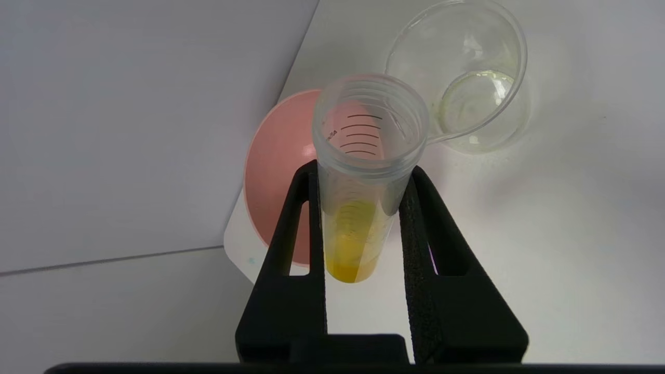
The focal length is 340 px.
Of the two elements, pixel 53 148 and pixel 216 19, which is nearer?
pixel 53 148

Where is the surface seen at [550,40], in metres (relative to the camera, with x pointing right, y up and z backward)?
(0.171, 0.111, -0.256)

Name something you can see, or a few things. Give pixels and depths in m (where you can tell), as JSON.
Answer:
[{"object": "beaker", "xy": [467, 82]}, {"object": "pink bowl", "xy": [275, 198], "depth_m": 0.337}]

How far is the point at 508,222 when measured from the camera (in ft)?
0.878

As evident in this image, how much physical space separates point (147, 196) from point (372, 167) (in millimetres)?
304

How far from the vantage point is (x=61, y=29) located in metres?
0.222

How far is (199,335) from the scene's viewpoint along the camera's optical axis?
0.514 m

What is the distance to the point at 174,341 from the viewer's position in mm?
474

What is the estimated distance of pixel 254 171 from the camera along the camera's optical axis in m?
0.327

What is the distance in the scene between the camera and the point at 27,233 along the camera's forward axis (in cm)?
26.3

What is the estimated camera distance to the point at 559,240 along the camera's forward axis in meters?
0.248

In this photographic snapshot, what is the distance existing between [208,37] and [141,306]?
31.2cm

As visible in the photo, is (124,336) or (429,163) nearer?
(429,163)

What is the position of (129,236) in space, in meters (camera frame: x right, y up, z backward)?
(-0.201, -0.053, -0.336)

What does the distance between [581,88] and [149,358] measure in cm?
56.2

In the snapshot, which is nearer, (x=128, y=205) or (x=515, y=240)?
(x=515, y=240)

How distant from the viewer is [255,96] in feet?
1.233

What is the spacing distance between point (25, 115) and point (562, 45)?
0.392 m
